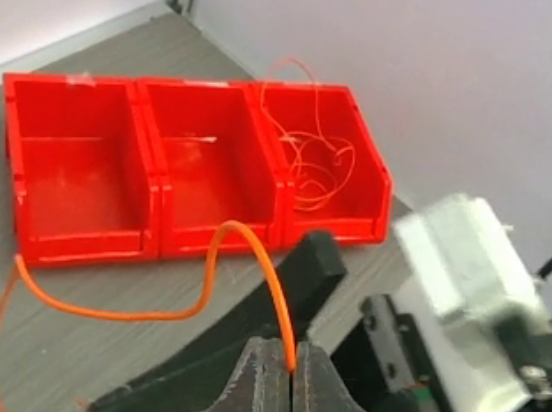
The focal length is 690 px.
The red tray at pixel (131, 169) sits 67.0 cm from the camera.
The physical length of the red tray at pixel (131, 169) comes to roughly 36.1 cm.
